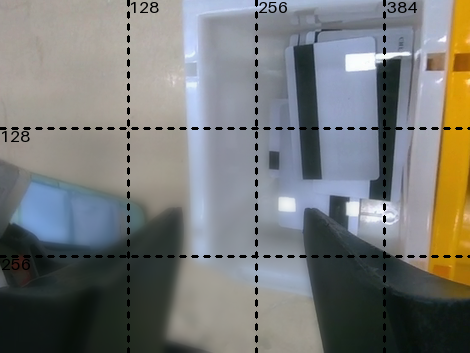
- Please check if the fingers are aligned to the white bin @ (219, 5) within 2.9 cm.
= No
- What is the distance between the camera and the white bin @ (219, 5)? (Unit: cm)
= 17.3
